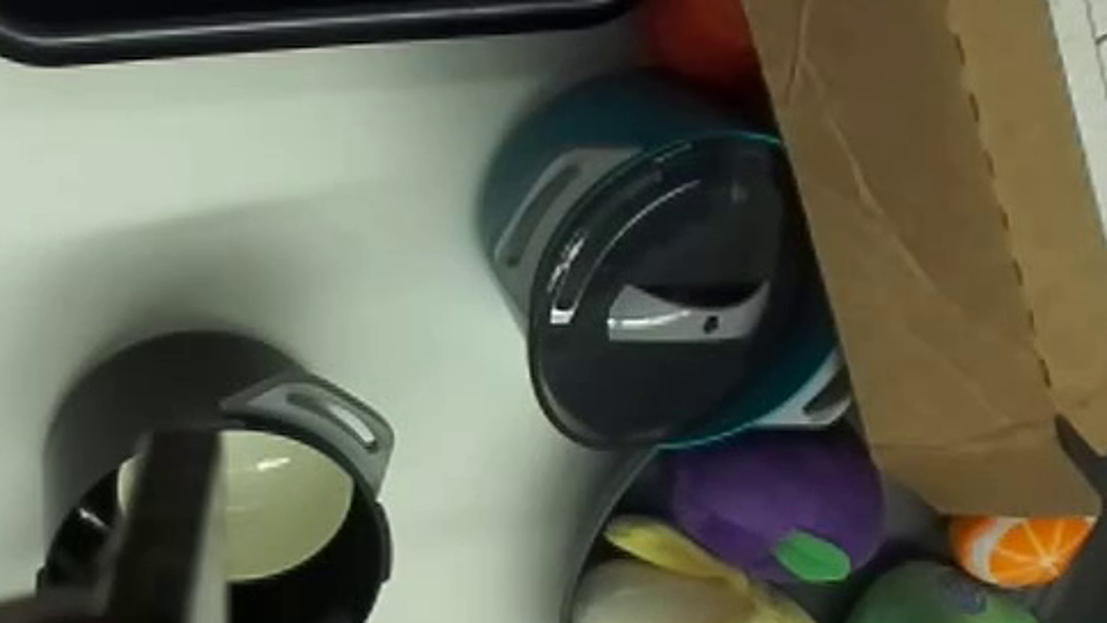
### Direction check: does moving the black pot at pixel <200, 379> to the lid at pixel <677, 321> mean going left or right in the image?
Right.

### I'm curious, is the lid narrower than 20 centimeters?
Yes.

